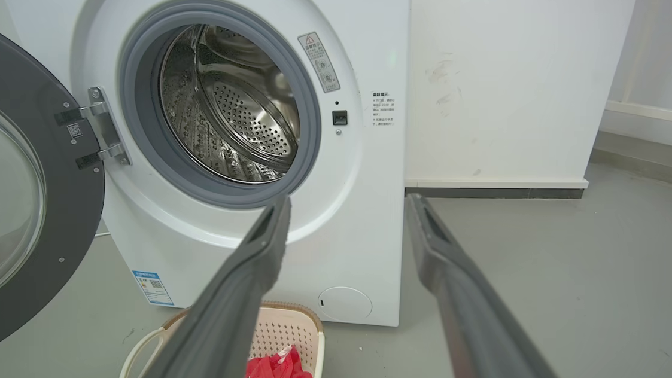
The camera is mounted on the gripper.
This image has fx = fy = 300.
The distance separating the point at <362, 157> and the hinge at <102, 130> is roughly 45cm.
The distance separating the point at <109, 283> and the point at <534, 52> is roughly 145cm.
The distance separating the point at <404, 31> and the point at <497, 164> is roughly 84cm.
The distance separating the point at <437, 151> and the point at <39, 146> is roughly 102cm.
